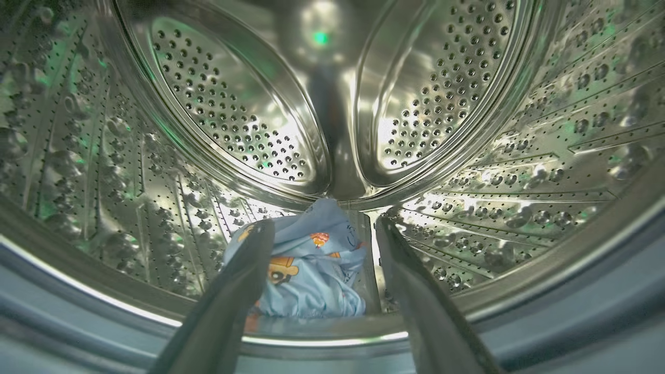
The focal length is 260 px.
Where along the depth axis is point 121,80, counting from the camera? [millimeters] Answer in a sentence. From where the picture was taken, point 121,80 is about 274 millimeters away.
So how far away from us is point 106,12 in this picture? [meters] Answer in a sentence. From the viewpoint of this photo, point 106,12 is 0.249 meters away.
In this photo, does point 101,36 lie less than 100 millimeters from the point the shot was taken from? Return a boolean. false
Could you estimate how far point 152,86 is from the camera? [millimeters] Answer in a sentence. The camera sees point 152,86 at a depth of 293 millimeters.
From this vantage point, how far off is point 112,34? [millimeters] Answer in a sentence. Along the camera's viewing axis, point 112,34 is 259 millimeters out.
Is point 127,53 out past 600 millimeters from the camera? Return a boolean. false
